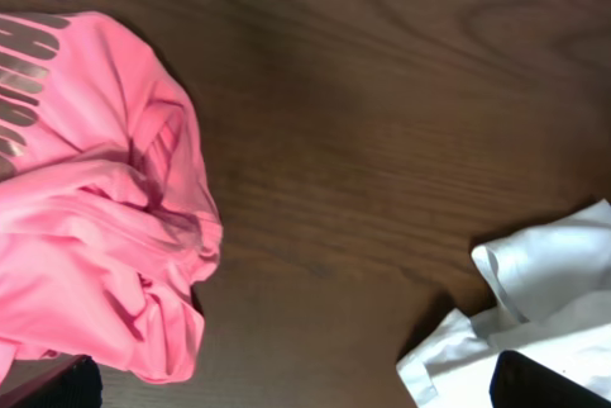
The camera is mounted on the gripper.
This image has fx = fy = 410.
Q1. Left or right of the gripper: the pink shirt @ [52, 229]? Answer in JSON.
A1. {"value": "left"}

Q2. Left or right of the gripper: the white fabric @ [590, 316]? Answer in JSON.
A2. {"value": "right"}

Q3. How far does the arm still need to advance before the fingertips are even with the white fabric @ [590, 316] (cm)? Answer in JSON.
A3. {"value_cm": 18.6}

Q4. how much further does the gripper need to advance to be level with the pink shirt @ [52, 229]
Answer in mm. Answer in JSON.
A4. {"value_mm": 143}

